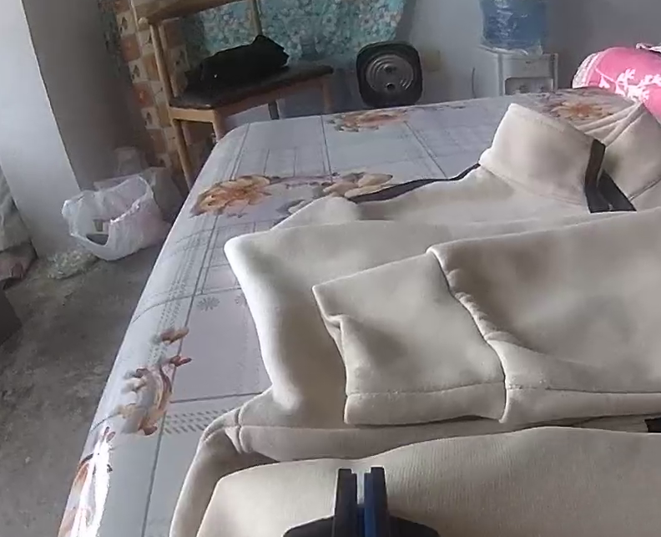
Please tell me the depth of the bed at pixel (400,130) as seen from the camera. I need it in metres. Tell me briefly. The z-distance from the camera to the bed at pixel (400,130) is 0.561m.
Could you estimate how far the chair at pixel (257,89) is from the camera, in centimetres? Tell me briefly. In this image, the depth of the chair at pixel (257,89) is roughly 126.5cm.
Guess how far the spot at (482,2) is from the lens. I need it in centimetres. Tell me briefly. The spot at (482,2) is at a depth of 163.3cm.
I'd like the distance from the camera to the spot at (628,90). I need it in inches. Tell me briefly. In this image, the depth of the spot at (628,90) is roughly 26.2in.
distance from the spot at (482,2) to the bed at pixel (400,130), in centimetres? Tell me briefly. The spot at (482,2) and the bed at pixel (400,130) are 142.8cm apart.
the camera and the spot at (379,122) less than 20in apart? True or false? false
